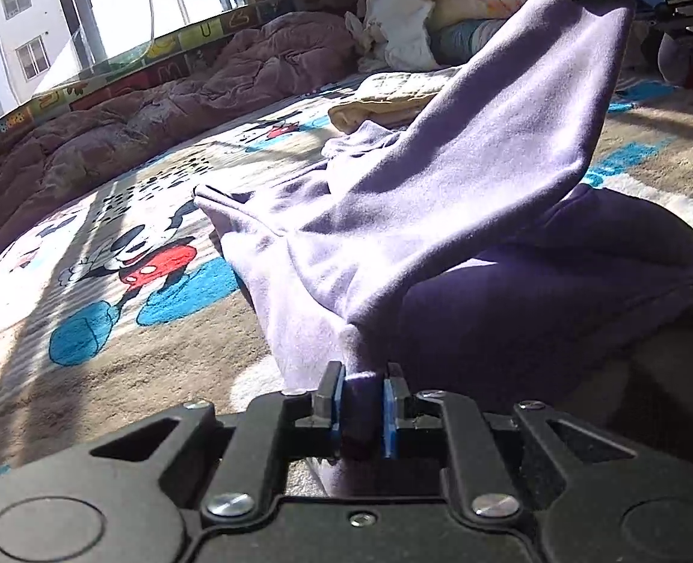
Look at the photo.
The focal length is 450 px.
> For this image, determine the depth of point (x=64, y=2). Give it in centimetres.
132.3
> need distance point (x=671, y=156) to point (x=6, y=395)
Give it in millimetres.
605
